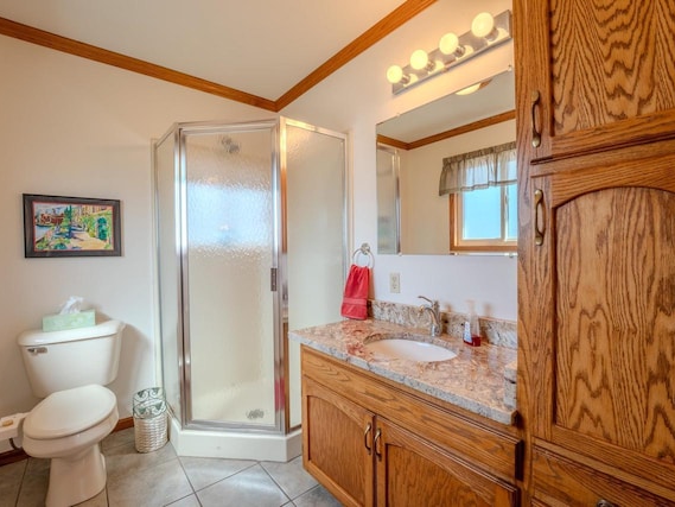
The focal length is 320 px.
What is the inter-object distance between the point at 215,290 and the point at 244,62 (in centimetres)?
152

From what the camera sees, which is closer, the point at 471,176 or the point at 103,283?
the point at 471,176

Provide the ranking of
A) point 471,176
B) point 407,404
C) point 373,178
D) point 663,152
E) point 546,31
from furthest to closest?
point 373,178, point 471,176, point 407,404, point 546,31, point 663,152

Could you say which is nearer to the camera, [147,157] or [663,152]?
[663,152]

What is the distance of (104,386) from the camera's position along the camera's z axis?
200cm

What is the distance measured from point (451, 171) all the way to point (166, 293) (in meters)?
1.89

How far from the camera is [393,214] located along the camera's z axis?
1798 mm

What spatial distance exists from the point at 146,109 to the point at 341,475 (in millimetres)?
2449

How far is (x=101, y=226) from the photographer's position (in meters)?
2.03

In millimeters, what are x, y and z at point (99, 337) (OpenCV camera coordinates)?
(-1357, 480, 1841)

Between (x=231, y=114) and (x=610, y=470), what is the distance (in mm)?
2789

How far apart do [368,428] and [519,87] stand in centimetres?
119

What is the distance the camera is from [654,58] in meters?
0.64

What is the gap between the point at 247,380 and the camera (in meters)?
2.17

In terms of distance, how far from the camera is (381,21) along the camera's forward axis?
1.76 m

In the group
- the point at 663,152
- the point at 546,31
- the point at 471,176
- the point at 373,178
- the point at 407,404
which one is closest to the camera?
the point at 663,152

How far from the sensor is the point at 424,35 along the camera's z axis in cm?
160

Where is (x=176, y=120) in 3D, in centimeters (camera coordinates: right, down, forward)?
(-114, -94, 230)

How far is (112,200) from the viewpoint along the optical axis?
206cm

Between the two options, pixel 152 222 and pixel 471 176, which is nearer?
pixel 471 176

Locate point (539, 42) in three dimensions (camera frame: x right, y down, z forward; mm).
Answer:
(483, -506, 780)

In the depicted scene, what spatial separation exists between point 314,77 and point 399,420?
2.15 metres

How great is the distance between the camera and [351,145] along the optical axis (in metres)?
2.03
